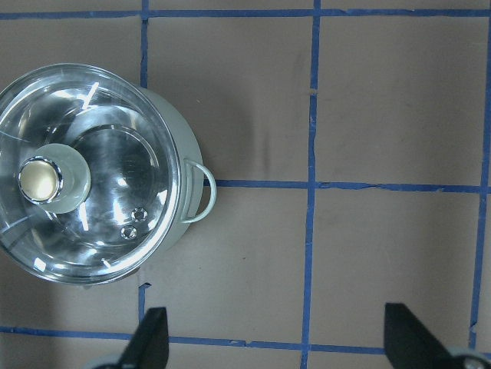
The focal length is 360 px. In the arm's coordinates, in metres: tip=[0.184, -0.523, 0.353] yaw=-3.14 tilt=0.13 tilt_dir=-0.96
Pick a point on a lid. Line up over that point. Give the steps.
Lid: pixel (79, 107)
Spot straight below the gripper: (275, 223)
Gap right in the picture ≈ -0.239 m
Gap up in the picture ≈ 0.157 m
Picture right, in the arm's axes = (cos(yaw), sin(yaw)) = (cos(-3.14), sin(-3.14)) = (-1.000, -0.002)
Picture up, in the arm's axes = (-sin(yaw), cos(yaw)) = (0.002, -1.000)
Move = gap right · picture right + gap up · picture up = -0.239 · (-1.000, -0.002) + 0.157 · (0.002, -1.000) = (0.239, -0.157) m
Target = tip + move = (0.184, -0.523) + (0.239, -0.157) = (0.423, -0.680) m
Distance to move = √(0.239² + (-0.157)²) = 0.286 m
Lined up to begin with (within 0.02 m)? 0.286 ≥ 0.02, so no
